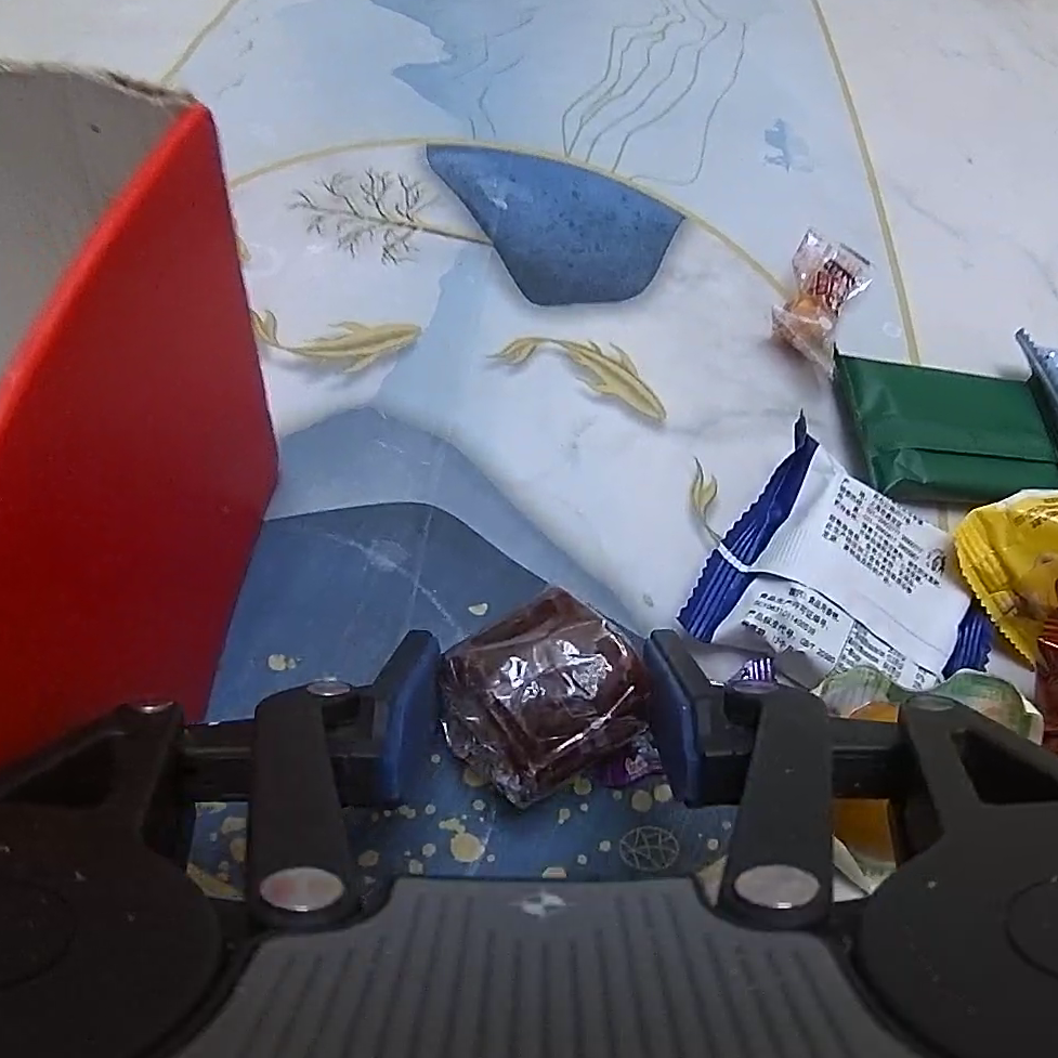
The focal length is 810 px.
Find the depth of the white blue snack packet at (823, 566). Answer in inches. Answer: 7.2
